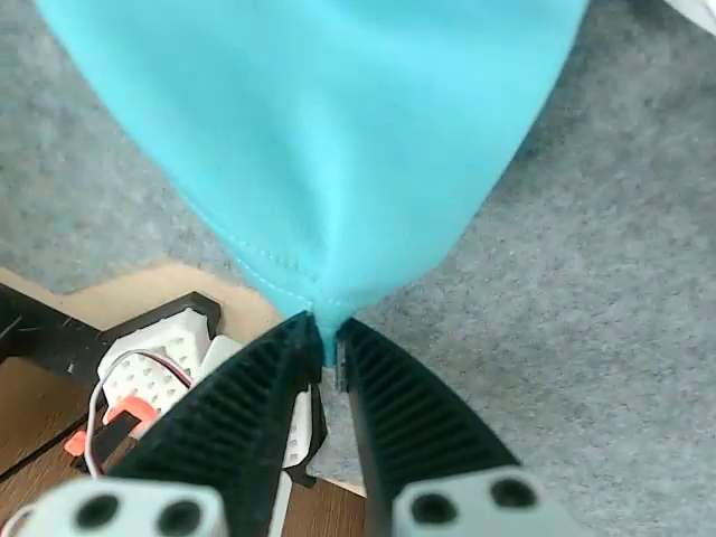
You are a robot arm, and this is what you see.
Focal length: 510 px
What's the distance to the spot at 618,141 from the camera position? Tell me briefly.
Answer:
Close to 0.172 metres.
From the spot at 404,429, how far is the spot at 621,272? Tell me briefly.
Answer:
~0.143 metres
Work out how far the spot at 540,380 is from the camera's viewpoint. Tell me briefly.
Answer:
Maybe 0.231 metres.
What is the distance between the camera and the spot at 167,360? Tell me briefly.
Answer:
Estimated at 0.223 metres.
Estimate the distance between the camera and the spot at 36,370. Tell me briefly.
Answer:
Maybe 0.254 metres.
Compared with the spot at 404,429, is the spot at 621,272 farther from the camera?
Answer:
Yes.
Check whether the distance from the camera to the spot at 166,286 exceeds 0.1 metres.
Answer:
Yes.
